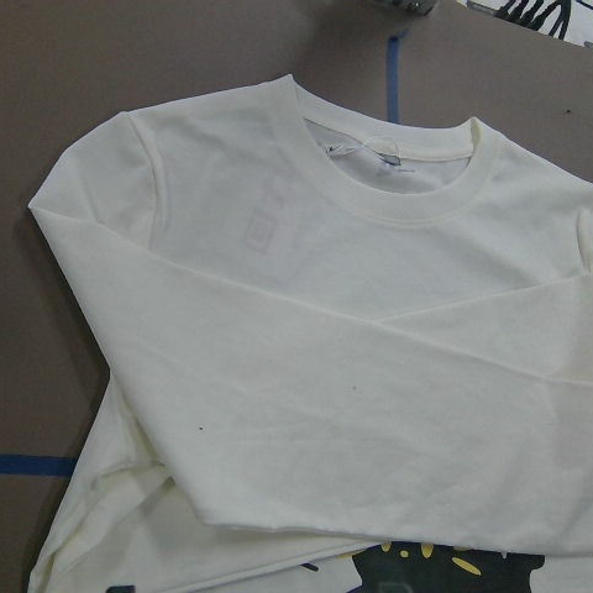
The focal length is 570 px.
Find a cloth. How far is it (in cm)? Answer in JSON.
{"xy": [346, 309], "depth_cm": 39.0}
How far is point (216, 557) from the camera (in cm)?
32.3
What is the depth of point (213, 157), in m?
0.387
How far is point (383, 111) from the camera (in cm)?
44.5
